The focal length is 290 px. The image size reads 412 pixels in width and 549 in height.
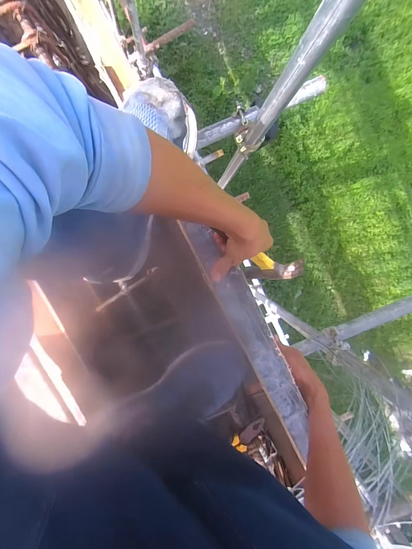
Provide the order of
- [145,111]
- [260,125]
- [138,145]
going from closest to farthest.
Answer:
[138,145] < [145,111] < [260,125]

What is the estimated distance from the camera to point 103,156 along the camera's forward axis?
0.16 meters

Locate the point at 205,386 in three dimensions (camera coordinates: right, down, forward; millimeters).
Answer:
(-1, 205, 529)

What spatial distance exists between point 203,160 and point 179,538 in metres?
2.25

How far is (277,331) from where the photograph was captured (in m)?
2.60

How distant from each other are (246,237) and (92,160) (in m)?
0.22

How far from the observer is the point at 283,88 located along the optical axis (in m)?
0.55

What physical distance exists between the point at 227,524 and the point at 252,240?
0.915 feet

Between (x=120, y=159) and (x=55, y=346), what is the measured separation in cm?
43.1

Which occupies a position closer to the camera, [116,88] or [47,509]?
[47,509]

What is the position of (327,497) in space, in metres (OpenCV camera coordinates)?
(0.170, 0.313, 0.405)

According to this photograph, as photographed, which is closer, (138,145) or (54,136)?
(54,136)

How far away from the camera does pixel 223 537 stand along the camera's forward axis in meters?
0.22

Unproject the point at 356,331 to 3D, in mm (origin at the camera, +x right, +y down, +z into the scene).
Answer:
(494, 189, 952)

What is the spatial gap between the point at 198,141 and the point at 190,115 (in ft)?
1.84

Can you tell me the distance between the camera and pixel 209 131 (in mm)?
874

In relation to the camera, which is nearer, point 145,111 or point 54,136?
point 54,136

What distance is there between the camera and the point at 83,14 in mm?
424

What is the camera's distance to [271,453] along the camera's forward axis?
2.229ft

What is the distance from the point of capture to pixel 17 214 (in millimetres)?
121

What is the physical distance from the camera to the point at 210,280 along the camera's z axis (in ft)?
1.51

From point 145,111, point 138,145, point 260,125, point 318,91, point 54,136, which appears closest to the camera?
point 54,136

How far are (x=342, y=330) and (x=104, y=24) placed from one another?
98.5 centimetres
